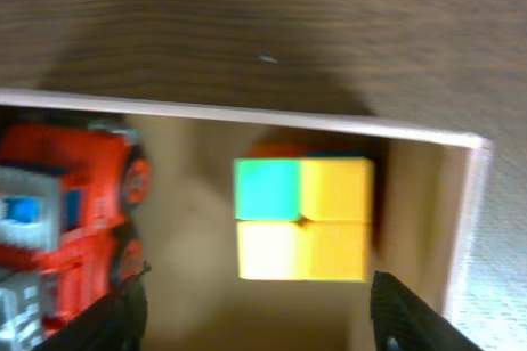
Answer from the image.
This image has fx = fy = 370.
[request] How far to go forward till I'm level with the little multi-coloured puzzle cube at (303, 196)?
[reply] 5.2 centimetres.
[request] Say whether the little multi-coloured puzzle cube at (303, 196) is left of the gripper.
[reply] No.
